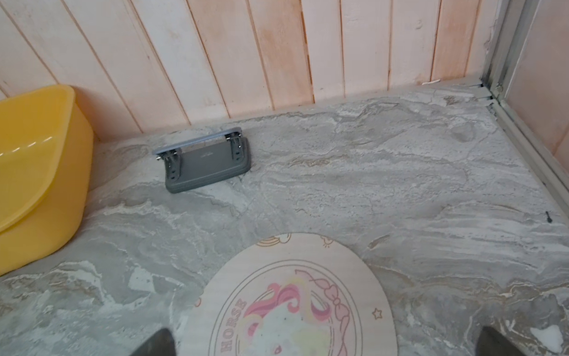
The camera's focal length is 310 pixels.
Input: Of the two, the rainbow-horse coaster at pixel (286,342) and point (103,318), which one is farther back? Answer in JSON.
Output: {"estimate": "point (103,318)"}
Input: Distance of point (414,252) from the lens (centimetres)? Answer in JSON.
Output: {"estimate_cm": 28.2}
Input: what is distance of point (109,127) to the camera
Answer in centimetres. Answer in JSON.
Output: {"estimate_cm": 51.7}
Input: Is the camera more than 100 centimeters away from point (227,44)? Answer in JSON.
Output: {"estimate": false}
Input: Which of these two is further from the camera: point (340,246), point (91,161)? Answer in JSON.
Output: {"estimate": "point (91,161)"}
Input: Please estimate how far point (91,161) lies from the rainbow-horse coaster at pixel (286,342). Answer in centimetres. Answer in JSON.
Output: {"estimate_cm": 34.9}
